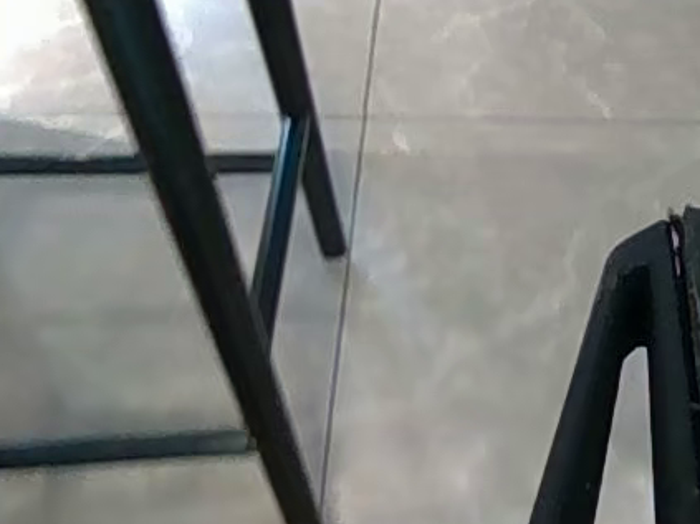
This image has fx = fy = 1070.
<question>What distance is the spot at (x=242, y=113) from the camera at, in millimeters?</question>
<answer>1388 millimeters, roughly.</answer>
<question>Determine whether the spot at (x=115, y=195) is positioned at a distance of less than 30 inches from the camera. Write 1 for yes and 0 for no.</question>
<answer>0</answer>
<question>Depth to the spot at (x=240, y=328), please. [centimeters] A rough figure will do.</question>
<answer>About 75 centimeters from the camera.</answer>
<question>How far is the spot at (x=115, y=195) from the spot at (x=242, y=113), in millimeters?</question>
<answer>Roughly 206 millimeters in a straight line.</answer>
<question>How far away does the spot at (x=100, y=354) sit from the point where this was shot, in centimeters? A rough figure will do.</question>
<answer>Estimated at 109 centimeters.</answer>
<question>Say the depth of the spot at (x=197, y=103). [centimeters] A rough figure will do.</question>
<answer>About 141 centimeters from the camera.</answer>
